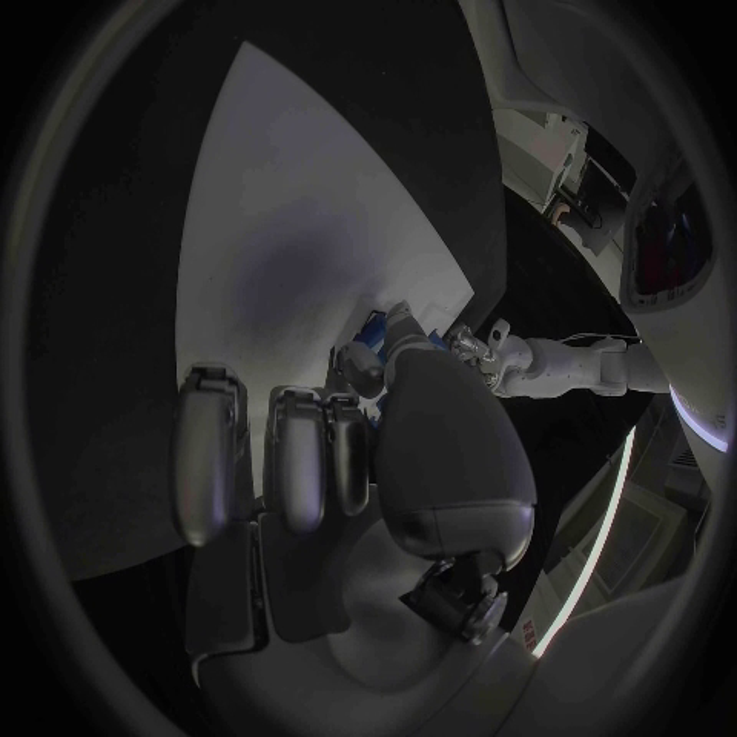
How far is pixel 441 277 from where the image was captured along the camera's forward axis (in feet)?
0.679

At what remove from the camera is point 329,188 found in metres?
0.080

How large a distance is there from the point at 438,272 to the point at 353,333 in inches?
4.17

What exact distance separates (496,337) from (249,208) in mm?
428

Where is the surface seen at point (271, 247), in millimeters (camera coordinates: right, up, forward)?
(-42, 43, 82)

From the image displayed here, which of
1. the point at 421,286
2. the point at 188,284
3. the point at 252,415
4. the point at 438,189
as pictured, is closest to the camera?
the point at 188,284

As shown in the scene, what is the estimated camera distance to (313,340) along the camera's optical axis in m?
0.143

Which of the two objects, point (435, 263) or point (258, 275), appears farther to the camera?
point (435, 263)

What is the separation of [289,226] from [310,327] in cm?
6.0

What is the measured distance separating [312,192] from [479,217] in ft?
0.625

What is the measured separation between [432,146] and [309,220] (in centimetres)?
8.4

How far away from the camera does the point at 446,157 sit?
0.338ft

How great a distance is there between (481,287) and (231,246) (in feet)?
1.287

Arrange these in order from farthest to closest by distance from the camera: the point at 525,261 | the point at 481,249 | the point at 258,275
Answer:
1. the point at 525,261
2. the point at 481,249
3. the point at 258,275

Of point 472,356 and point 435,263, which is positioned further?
point 472,356

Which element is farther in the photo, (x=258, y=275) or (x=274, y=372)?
(x=274, y=372)

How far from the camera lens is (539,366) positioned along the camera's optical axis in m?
0.326

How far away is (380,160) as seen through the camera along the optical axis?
0.084m

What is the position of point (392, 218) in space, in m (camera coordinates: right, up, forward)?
(0.018, 0.075, 0.115)

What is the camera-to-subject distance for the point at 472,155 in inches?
4.47

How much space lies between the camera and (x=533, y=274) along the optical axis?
3.053 ft

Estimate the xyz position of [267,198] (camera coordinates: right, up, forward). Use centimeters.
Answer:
(-3.8, 5.4, 6.7)

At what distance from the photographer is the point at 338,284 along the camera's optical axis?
12.4cm
